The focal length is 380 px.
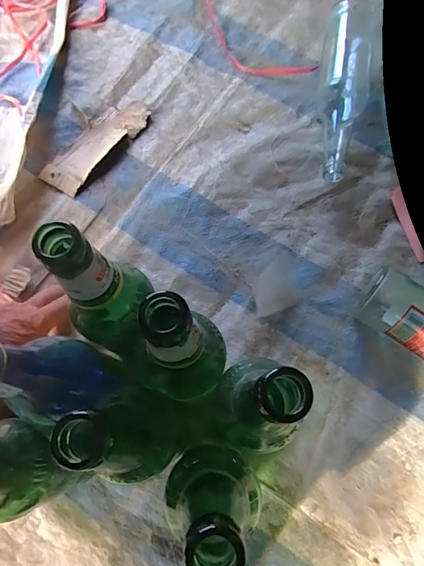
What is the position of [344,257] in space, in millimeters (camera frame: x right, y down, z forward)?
(169, -33, 488)

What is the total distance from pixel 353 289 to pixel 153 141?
0.338 m

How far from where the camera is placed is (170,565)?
0.370 m

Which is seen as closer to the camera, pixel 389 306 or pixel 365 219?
pixel 389 306

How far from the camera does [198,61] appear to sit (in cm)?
60.0

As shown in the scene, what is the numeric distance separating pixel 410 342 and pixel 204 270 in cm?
24.6

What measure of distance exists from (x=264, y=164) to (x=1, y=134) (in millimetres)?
370

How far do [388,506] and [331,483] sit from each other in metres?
0.064

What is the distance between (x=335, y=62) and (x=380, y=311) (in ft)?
1.121

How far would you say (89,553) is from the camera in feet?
1.230

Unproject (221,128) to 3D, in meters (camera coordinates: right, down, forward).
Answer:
(0.014, -0.220, 0.558)

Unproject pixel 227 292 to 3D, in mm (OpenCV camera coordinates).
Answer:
(20, 13, 471)

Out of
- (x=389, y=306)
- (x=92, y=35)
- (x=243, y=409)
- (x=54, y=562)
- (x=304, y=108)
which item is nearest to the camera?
(x=243, y=409)

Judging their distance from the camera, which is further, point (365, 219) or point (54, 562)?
point (365, 219)

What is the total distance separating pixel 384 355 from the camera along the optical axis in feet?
1.476

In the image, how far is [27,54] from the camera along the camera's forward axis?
60.7cm

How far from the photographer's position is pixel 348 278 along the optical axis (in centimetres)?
47.9

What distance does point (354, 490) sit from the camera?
392 millimetres

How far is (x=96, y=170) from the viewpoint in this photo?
519mm

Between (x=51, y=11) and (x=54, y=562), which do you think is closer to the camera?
(x=54, y=562)

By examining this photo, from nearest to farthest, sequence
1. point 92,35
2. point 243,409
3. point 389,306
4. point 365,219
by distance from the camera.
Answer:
point 243,409
point 389,306
point 365,219
point 92,35

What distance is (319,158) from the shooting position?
0.536 metres

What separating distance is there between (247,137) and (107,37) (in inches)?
11.63
